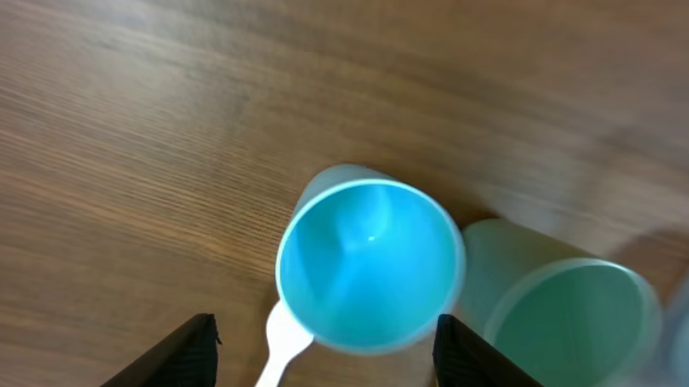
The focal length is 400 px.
1. If the green cup at pixel column 561, row 307 were slid straight toward the white spoon at pixel column 291, row 339, would it move left or right across the image?
left
2. If a vertical line through the gripper splits the frame and I delete the piece holding the green cup at pixel column 561, row 307, is it the left or right piece that gets deleted?
right
